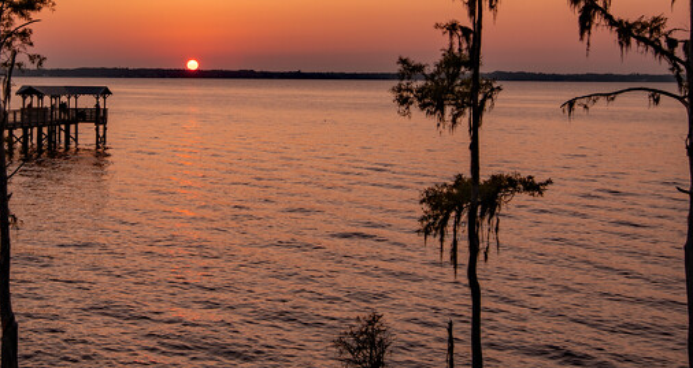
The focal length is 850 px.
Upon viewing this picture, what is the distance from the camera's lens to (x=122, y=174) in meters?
64.7

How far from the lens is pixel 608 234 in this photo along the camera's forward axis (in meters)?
46.1

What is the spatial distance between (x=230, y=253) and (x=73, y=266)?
743 centimetres

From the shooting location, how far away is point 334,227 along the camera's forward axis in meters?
44.9

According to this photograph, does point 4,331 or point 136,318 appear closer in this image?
point 4,331

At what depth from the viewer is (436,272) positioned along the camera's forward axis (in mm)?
35827

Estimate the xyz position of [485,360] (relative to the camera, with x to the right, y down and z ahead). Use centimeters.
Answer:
(384, 499, 2526)

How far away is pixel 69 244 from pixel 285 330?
15.1 m

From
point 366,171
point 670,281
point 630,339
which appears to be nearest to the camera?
point 630,339

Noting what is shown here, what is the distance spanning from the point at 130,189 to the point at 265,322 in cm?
3165

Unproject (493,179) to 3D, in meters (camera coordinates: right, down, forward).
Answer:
(2.86, -0.09, 17.59)

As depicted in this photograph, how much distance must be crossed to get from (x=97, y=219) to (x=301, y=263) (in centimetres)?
1368

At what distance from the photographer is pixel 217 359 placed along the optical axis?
950 inches

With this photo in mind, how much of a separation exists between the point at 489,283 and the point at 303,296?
7.78 metres

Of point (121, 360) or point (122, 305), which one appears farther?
point (122, 305)

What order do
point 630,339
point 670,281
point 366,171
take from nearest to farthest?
point 630,339 < point 670,281 < point 366,171

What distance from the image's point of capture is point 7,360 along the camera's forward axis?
18476 millimetres

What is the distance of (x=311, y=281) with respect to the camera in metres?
33.6

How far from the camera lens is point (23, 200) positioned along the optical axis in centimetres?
4910

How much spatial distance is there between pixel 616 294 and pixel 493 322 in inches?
268

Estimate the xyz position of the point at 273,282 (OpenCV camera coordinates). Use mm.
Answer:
(-2881, 3835, 33240)

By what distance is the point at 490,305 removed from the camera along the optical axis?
31408 mm

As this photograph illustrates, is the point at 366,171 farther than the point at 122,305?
Yes
